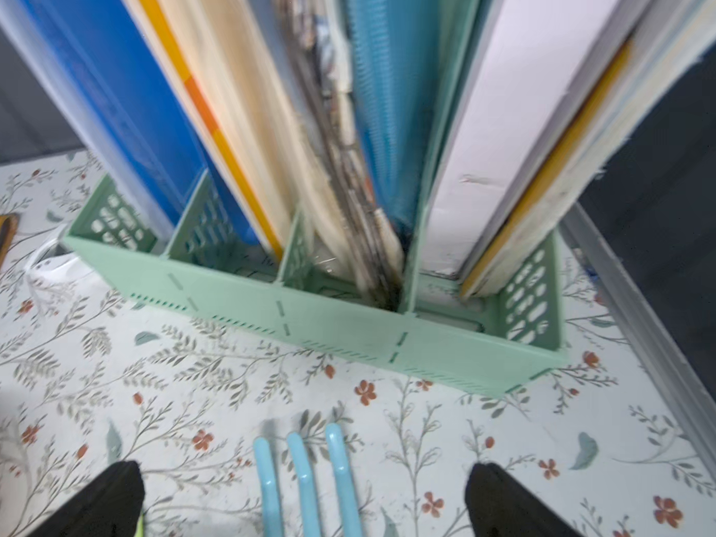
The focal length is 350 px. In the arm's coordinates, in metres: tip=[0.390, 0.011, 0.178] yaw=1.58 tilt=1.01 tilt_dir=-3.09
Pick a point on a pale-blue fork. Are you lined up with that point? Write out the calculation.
Pale-blue fork: at (308, 514)
Spot straight below the gripper: (327, 499)
Offset right in the picture ≈ -0.013 m
Offset up in the picture ≈ -0.009 m
Picture right, in the arm's axes = (cos(yaw), sin(yaw)) = (cos(1.58), sin(1.58)) = (-0.009, 1.000)
Picture up, in the arm's axes = (-sin(yaw), cos(yaw)) = (-1.000, -0.009)
Move = offset right × picture right + offset up × picture up = -0.013 × (-0.009, 1.000) + (-0.009) × (-1.000, -0.009) = (0.009, -0.013) m
Target = tip + move = (0.390, 0.011) + (0.009, -0.013) = (0.399, -0.002) m
Distance to move = √(0.009² + (-0.013)²) = 0.016 m
Lined up (within 0.02 m)? 0.016 < 0.02, so yes
